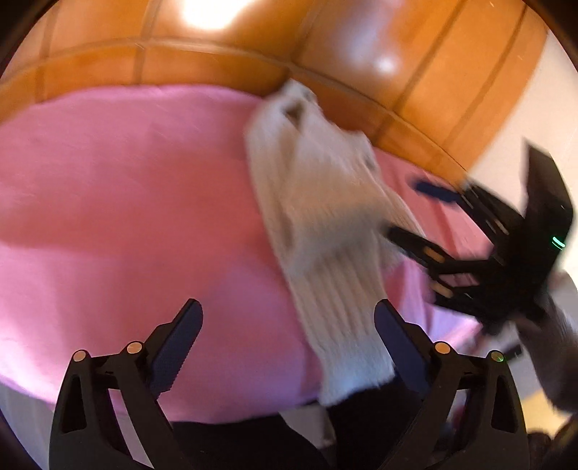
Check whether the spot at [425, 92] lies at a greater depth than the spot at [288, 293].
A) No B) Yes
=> B
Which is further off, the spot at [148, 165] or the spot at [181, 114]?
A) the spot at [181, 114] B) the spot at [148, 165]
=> A
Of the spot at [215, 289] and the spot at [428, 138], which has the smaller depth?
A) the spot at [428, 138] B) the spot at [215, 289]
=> B
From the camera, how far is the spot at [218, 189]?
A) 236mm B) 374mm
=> A
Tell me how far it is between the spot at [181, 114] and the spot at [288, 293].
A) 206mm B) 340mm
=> B
